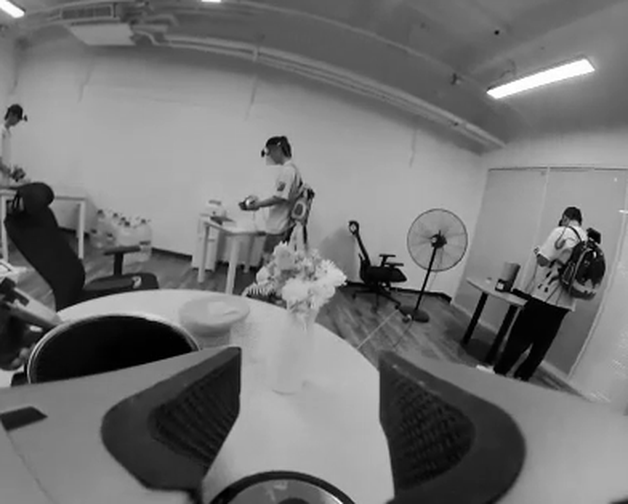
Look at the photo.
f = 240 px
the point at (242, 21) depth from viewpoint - 2.4 meters
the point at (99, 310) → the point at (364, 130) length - 3.6 meters
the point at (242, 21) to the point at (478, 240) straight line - 4.9 meters
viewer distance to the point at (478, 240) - 3.6 meters
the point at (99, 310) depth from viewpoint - 0.6 meters
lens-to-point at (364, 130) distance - 3.3 meters
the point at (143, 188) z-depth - 2.8 meters
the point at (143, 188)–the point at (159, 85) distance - 1.5 meters
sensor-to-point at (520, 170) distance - 2.9 meters
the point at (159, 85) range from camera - 2.5 meters
